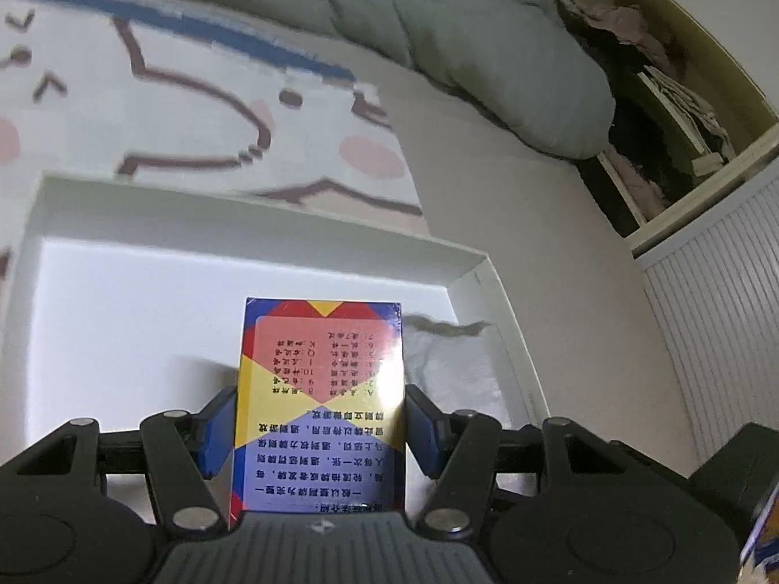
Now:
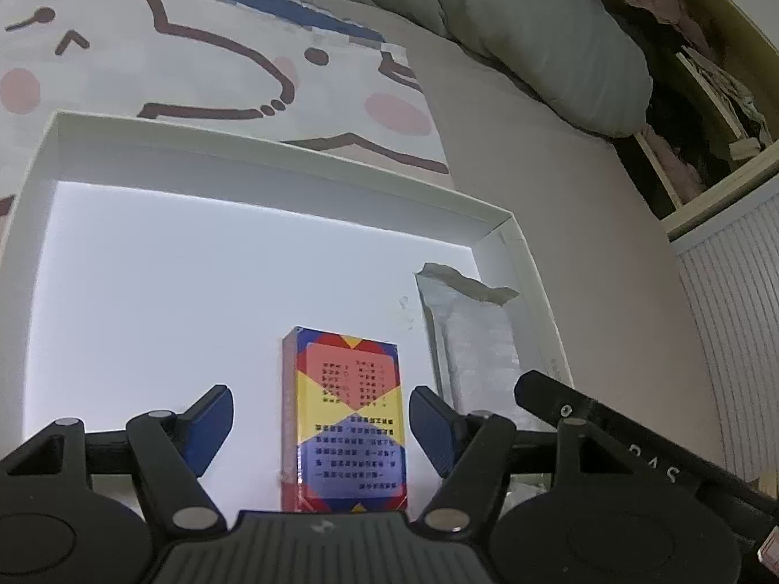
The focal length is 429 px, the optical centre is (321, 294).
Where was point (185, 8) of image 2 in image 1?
[162, 50]
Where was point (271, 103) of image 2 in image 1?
[249, 149]
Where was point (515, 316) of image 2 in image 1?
[493, 350]
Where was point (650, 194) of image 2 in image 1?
[613, 213]
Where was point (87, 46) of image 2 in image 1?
[65, 90]
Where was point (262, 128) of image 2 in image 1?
[240, 179]
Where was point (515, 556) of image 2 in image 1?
on the gripper
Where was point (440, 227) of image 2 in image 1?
[416, 272]
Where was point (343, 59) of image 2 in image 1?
[316, 101]
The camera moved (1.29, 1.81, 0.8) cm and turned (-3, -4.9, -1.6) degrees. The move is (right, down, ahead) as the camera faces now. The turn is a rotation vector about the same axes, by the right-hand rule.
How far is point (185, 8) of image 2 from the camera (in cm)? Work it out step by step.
Match in image 1: (162, 50)
Lens distortion: too large to triangulate
Depth by eye ~ 28.6 cm
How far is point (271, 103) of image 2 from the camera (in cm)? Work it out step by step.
Match in image 1: (249, 149)
Lens distortion: too large to triangulate
Depth by eye ~ 31.2 cm
